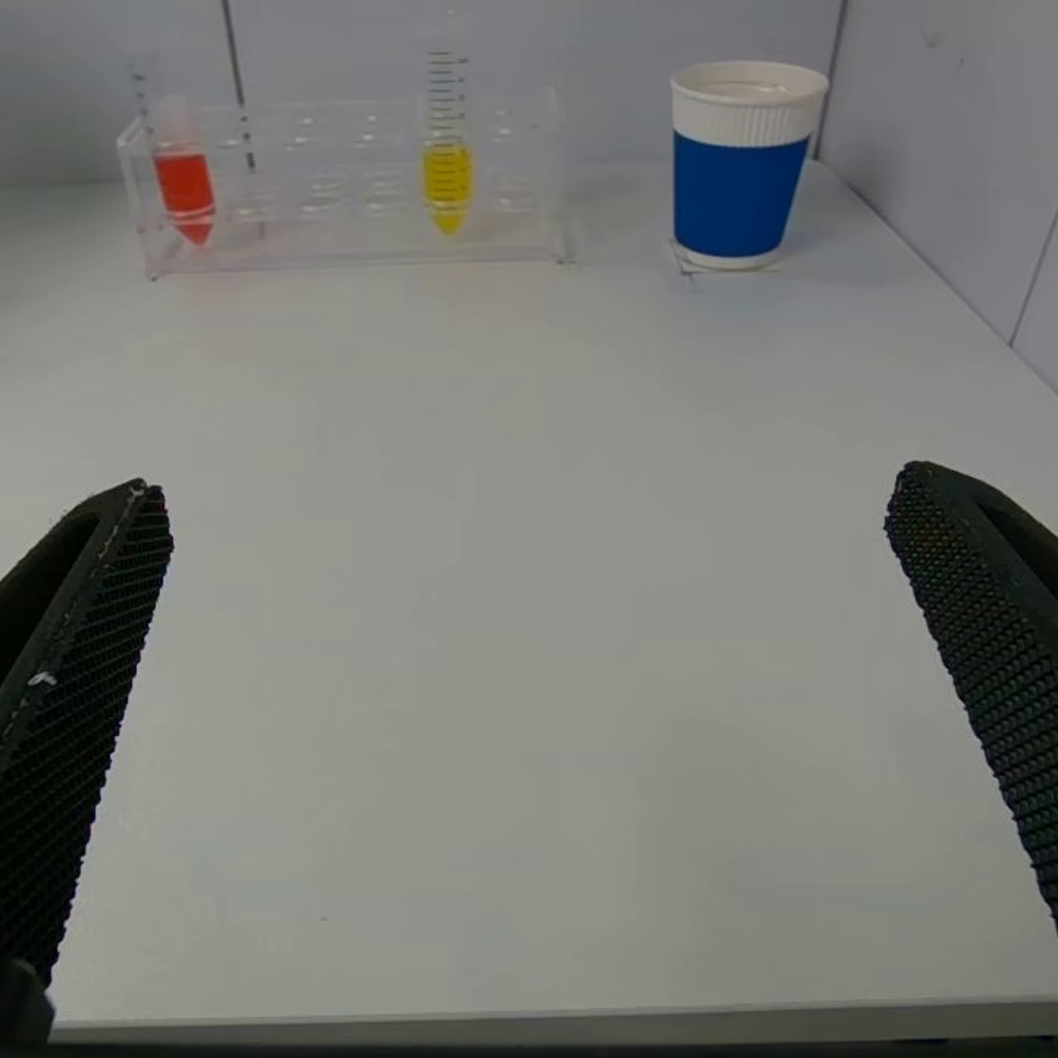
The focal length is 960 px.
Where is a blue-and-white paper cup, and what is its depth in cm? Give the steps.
Pixel: (745, 105)
Edges: (750, 62), (750, 268)
Size in pixels = 268 - 62 = 206 px
Actual size ≈ 10.7 cm
Distance from the camera = focal length × actual size / size in pixels = 960 × 10.7 / 206 = 49.9 cm
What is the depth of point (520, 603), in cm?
31.5
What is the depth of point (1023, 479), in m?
0.362
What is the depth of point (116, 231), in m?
0.599
